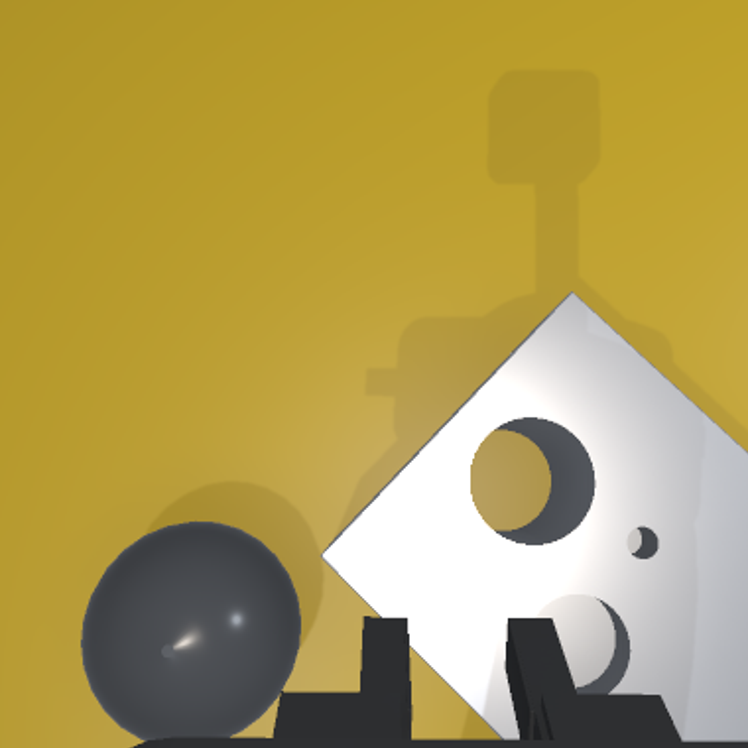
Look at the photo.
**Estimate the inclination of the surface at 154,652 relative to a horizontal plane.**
8°

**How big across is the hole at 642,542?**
10 mm

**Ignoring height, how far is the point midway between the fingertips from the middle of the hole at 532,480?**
43 mm

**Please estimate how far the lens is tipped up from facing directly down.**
7°

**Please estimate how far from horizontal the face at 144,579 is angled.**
38°

